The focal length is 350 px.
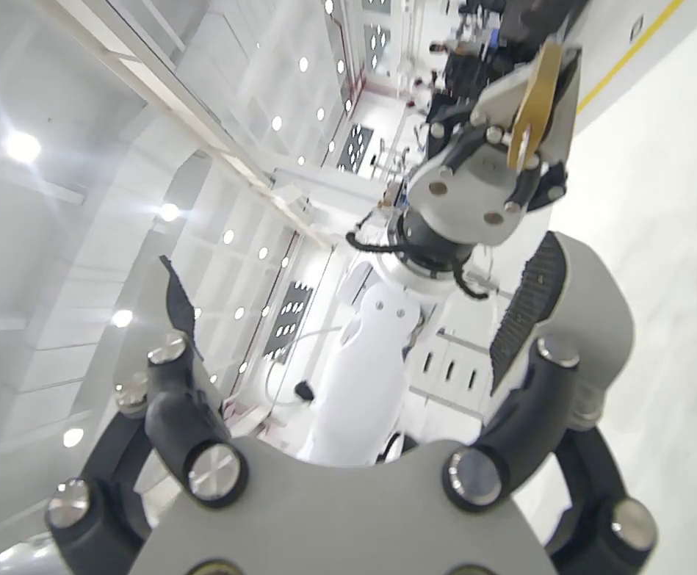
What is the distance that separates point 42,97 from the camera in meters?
2.630

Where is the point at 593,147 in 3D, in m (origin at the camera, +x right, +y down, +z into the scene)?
(0.381, -0.213, 0.519)

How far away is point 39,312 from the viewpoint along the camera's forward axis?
313.5 cm

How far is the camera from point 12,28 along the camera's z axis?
7.284 ft

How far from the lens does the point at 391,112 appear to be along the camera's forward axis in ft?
22.511

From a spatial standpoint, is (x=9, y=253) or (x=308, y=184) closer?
(x=9, y=253)

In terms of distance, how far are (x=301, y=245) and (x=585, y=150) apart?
6.648 m

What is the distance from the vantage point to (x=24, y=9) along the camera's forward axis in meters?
2.224

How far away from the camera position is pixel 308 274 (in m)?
6.970

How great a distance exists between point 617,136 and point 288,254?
22.197 feet

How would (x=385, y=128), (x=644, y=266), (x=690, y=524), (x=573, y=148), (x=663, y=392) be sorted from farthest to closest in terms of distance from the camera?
(x=385, y=128), (x=573, y=148), (x=644, y=266), (x=663, y=392), (x=690, y=524)

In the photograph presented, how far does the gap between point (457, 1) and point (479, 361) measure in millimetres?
3960

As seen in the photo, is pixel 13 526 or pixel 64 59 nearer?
pixel 64 59

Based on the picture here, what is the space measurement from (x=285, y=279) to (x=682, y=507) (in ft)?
22.708

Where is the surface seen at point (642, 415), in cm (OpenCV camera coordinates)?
(25.1, 11.0, 31.2)

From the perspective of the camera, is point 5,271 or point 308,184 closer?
point 5,271

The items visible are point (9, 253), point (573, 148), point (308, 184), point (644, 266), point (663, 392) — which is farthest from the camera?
point (308, 184)

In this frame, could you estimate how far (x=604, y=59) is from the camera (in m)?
2.227

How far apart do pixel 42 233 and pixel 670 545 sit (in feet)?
13.818

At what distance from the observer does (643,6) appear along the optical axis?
1795mm

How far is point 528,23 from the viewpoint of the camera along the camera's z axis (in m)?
3.221

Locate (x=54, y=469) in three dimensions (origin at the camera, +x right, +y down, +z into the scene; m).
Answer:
(-3.088, 1.957, 3.665)

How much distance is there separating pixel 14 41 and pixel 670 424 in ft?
13.447
